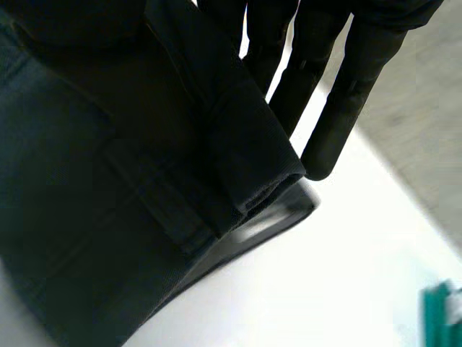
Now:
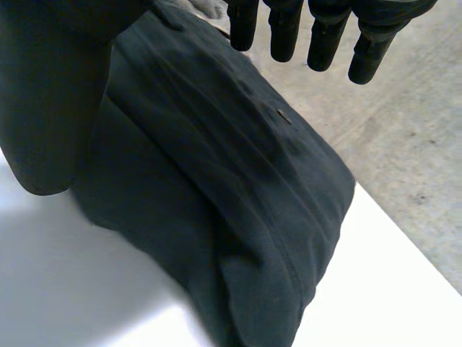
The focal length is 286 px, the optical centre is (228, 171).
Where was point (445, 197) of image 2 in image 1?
[430, 112]
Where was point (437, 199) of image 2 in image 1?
[422, 114]
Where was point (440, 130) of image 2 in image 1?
[435, 39]
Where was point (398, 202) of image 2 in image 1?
[384, 119]
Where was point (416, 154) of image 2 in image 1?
[407, 68]
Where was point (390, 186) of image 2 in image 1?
[377, 103]
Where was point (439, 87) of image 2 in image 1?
out of view
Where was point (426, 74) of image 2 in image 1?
out of view
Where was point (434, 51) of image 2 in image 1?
out of view
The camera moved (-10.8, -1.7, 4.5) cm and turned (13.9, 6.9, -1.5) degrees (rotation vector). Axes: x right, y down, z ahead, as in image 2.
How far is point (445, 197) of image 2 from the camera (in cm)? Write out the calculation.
In image 1: (430, 112)
Lens distortion: small
With the camera's turn undone = (430, 112) rotated by (-13.9, -6.9, 1.5) degrees = (380, 188)
Disparity in x = 380 - 445 = -65 px
Pixels from centre = 380 - 228 = 152 px
Depth = (focal length * move right - pixels from centre * move ahead) / disparity = (286 * (-10.8) - 152 * 4.5) / (-65) = (-3088.8 - 684) / (-65) = -3772.8 / (-65) = 58.0 cm
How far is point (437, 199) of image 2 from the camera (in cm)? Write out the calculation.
In image 1: (422, 114)
Lens distortion: small
With the camera's turn undone = (422, 114) rotated by (-13.9, -6.9, 1.5) degrees = (373, 190)
Disparity in x = 373 - 437 = -64 px
Pixels from centre = 373 - 228 = 145 px
Depth = (focal length * move right - pixels from centre * move ahead) / disparity = (286 * (-10.8) - 145 * 4.5) / (-64) = (-3088.8 - 652.5) / (-64) = -3741.3 / (-64) = 58.5 cm
